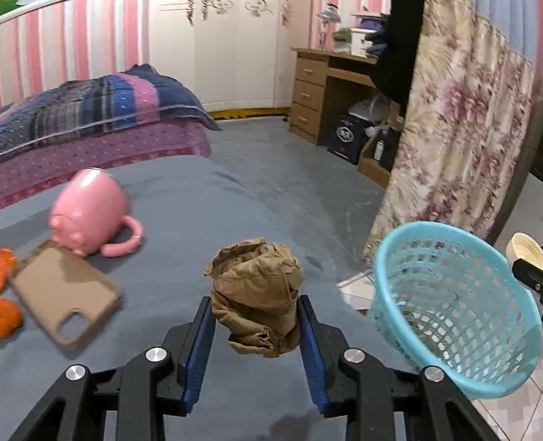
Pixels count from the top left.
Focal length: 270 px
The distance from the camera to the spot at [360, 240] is 1.15m.
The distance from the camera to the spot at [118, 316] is 0.19m.
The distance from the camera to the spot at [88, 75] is 2.01m.
